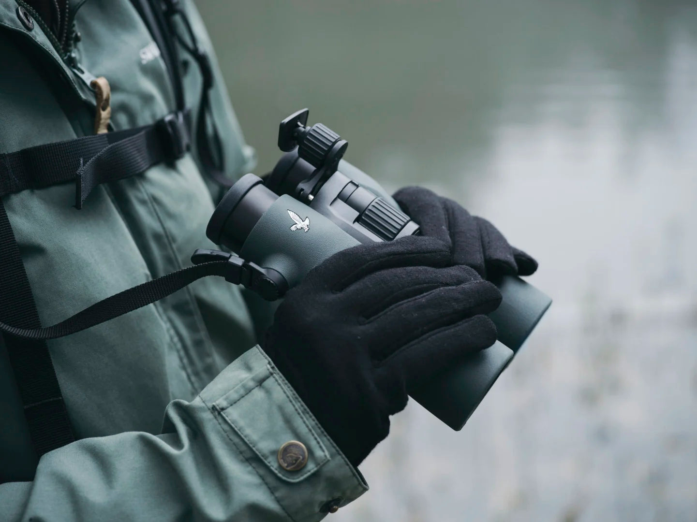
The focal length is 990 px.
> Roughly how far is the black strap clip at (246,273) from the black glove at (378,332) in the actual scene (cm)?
Around 7.4 cm.
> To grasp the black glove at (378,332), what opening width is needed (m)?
Around 0.100 m.
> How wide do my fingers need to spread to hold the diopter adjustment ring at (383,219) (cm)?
Around 2.3 cm.
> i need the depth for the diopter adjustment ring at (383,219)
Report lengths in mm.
Around 518 mm.
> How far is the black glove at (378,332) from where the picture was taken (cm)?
Around 46.4 cm.
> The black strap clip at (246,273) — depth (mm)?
Around 489 mm.
